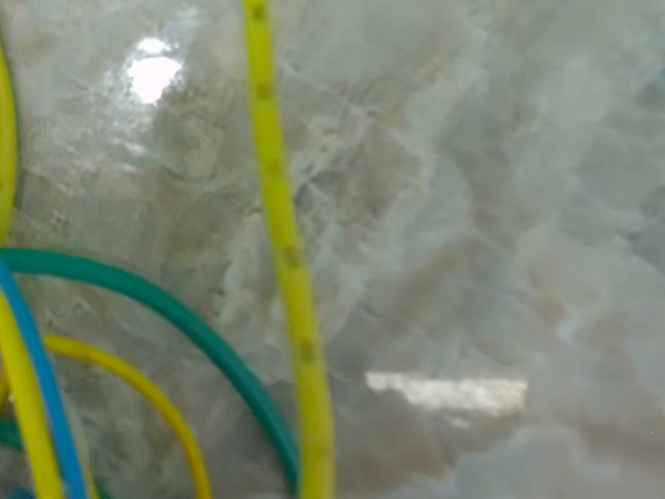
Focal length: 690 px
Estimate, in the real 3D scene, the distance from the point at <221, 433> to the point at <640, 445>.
5.5 centimetres

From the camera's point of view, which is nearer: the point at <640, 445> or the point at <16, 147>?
The point at <16, 147>

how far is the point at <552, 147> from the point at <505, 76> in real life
1.1 centimetres

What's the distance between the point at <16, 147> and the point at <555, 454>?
8.5 centimetres

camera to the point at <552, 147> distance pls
10.7 centimetres

